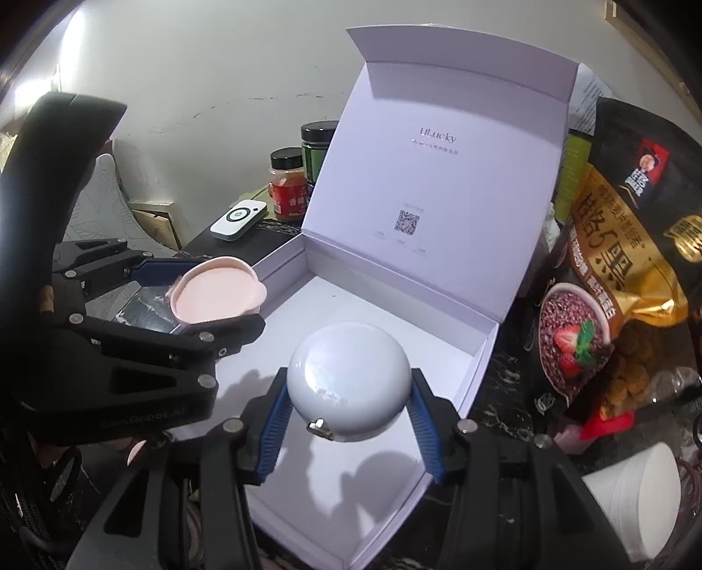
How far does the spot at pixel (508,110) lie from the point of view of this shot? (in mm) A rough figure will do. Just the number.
163

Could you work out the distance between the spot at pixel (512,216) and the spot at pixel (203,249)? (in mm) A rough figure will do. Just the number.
408

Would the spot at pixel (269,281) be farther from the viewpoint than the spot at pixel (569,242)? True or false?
true

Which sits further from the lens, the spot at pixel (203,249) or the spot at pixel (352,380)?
spot at pixel (203,249)

